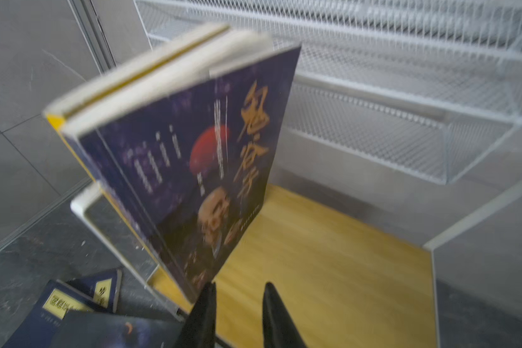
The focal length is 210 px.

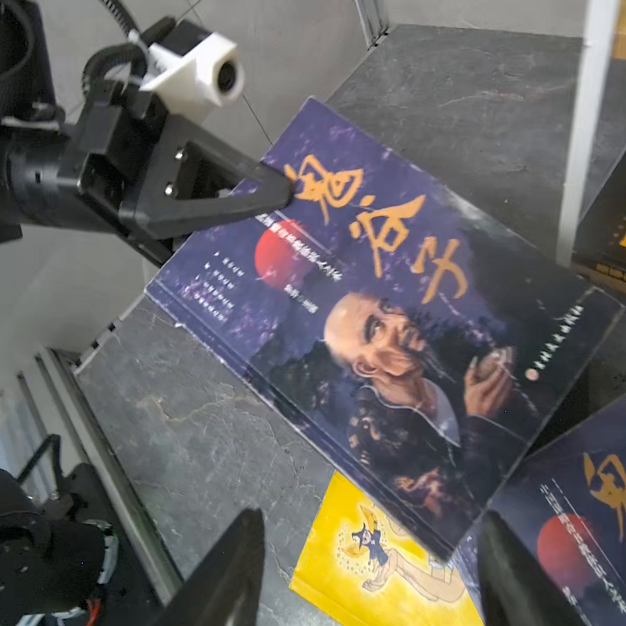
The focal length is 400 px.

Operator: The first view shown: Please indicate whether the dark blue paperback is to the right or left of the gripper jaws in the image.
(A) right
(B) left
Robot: (B) left
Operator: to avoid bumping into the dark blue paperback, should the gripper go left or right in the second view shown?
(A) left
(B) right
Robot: (A) left
